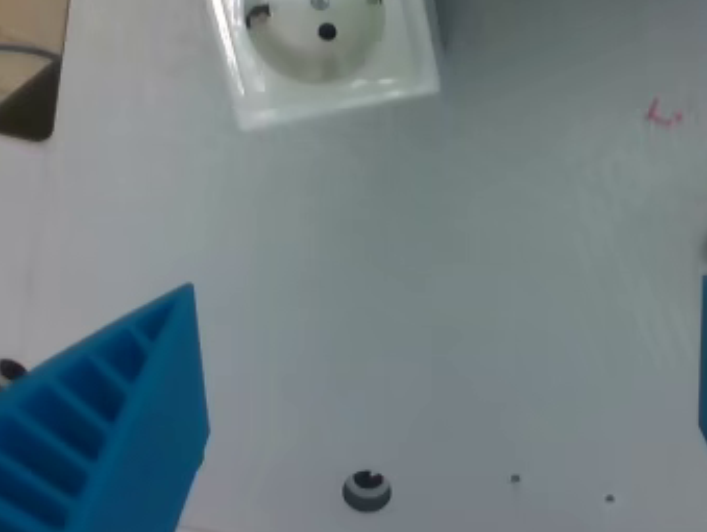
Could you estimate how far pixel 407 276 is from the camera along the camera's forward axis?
0.440 meters

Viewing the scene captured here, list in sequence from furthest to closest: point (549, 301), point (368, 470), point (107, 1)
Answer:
point (368, 470), point (549, 301), point (107, 1)

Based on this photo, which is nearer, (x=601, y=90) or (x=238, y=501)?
(x=601, y=90)

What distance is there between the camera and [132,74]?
1.371 ft

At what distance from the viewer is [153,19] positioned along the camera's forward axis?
0.410 m

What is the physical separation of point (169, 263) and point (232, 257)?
0.072 feet

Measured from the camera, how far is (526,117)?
416 mm

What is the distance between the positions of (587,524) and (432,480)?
0.061 meters

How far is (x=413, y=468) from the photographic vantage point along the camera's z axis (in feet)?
1.542

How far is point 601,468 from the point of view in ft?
1.527

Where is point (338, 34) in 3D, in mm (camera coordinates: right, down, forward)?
(-4, -69, 374)

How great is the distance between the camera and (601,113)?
41.3cm

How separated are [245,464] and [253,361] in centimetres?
4.2

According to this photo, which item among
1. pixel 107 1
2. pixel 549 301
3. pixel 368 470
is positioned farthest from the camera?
pixel 368 470

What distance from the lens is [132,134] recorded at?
1.397ft

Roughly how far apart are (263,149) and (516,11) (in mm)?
95

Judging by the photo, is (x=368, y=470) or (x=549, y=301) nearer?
(x=549, y=301)

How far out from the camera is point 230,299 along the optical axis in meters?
0.448

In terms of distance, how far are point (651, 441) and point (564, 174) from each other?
0.359ft

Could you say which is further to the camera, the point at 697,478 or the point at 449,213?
the point at 697,478

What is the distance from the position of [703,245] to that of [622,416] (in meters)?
0.071

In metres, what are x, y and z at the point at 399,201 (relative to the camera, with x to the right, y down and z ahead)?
(0.016, -0.022, 0.430)

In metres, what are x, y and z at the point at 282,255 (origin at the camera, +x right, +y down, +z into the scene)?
(-0.025, -0.004, 0.440)
